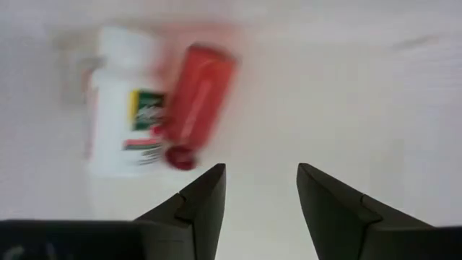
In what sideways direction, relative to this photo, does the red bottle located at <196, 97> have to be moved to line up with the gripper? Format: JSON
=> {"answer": "right"}
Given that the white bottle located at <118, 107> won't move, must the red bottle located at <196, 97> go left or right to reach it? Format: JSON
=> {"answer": "left"}
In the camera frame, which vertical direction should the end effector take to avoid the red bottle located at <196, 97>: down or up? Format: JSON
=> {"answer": "down"}
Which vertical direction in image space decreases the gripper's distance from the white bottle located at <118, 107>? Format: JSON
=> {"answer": "up"}
